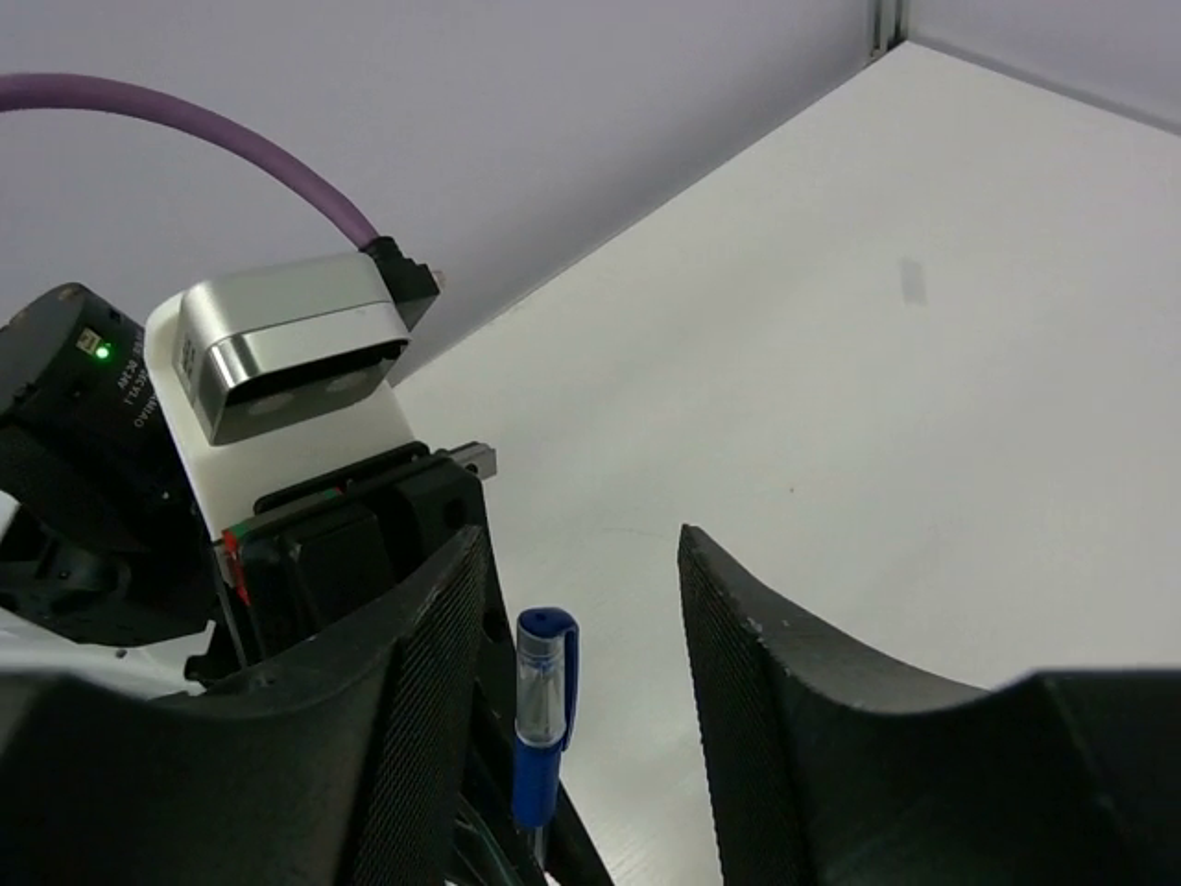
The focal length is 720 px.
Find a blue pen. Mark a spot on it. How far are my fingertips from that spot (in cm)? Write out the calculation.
Where the fingertips would meet: at (578, 545), depth: about 14.9 cm
Blue pen: at (547, 632), depth: about 13.7 cm
Ahead = object depth - fingertip depth = 13.7 - 14.9 = -1.2 cm
Right of the fingertips: about -0.6 cm
Down from the fingertips: about 1.5 cm
Straight-line distance = sqrt(ahead^2 + right^2 + down^2) = sqrt((-1.2)^2 + (-0.6)^2 + 1.5^2) = 2.0 cm
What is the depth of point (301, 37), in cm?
50.1
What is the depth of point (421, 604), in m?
0.102
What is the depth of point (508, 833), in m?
0.173
